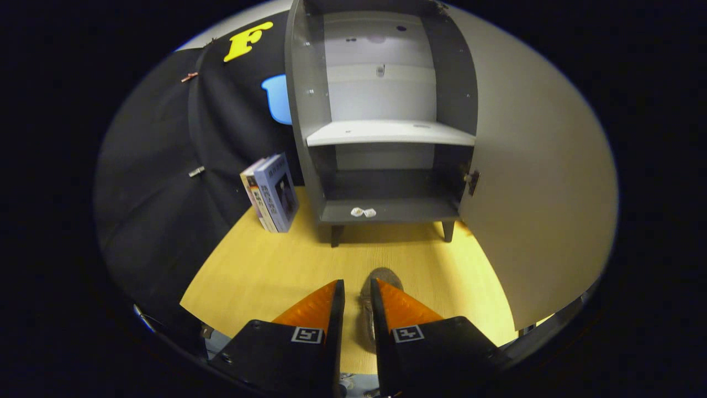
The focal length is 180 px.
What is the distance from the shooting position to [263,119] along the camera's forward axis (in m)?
0.558

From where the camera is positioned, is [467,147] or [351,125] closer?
[467,147]

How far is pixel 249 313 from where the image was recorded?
0.291 meters

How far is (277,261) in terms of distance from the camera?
1.453ft

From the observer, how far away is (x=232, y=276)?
379mm

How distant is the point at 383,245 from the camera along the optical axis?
0.491 m

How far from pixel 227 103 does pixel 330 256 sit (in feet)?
2.707

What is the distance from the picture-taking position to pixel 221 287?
337mm

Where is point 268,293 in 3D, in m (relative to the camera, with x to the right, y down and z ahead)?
(-0.214, 0.241, 0.349)

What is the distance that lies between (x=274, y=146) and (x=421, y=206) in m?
0.593

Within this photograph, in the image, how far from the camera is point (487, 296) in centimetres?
30.3

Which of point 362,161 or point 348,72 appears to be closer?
point 348,72

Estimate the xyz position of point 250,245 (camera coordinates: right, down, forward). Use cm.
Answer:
(-34.1, 14.3, 49.0)

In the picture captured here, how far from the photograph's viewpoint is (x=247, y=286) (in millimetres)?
358

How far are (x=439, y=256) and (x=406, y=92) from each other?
0.560m

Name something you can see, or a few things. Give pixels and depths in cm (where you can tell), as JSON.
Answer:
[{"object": "shoe", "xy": [367, 309]}, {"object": "cabinet", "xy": [386, 132], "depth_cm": 29.7}, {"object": "table", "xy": [265, 270], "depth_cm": 41.1}]

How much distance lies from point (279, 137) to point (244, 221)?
0.396 metres

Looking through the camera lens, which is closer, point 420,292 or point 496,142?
point 496,142
